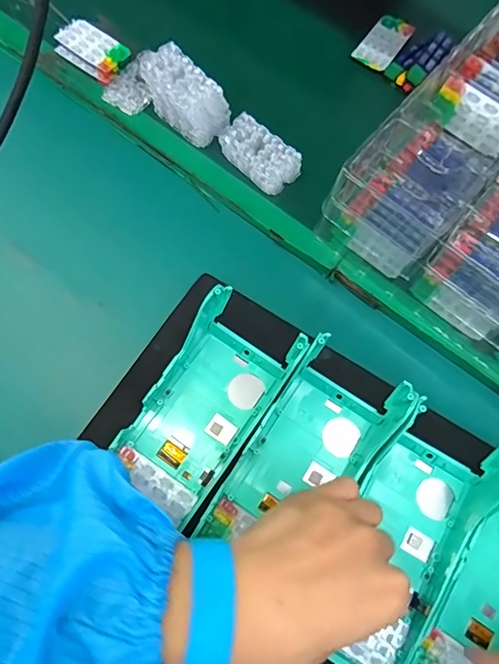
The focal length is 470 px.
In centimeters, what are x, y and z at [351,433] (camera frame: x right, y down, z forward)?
(7.6, 7.5, 34.6)

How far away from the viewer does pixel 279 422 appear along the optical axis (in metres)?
0.34

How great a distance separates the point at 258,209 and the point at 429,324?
0.563 ft

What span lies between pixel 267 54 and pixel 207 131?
198mm

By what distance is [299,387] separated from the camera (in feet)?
1.16

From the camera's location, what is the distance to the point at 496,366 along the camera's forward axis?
36.6 cm

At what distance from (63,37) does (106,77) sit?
0.05 metres

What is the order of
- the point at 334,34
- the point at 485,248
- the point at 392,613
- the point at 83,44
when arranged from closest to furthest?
the point at 392,613, the point at 485,248, the point at 83,44, the point at 334,34

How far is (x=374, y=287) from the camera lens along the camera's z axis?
1.256ft

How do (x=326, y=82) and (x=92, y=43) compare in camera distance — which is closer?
(x=92, y=43)

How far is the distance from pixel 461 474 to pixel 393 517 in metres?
0.06

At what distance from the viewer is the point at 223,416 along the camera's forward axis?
1.140 feet

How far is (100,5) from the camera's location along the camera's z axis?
21.45 inches

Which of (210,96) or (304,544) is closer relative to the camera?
(304,544)

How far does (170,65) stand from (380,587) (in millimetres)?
402

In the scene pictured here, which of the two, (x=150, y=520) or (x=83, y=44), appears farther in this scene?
(x=83, y=44)

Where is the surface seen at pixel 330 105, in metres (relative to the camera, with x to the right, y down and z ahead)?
(0.097, -0.269, 0.553)

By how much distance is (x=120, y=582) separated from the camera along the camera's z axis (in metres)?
0.21

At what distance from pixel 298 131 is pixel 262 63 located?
0.09 m

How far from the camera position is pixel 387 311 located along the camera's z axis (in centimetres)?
38.4

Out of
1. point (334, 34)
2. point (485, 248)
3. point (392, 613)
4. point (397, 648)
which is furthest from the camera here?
point (334, 34)

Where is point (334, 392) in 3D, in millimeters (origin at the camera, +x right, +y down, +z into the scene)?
(65, 46, 354)

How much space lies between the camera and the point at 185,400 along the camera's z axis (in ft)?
1.14
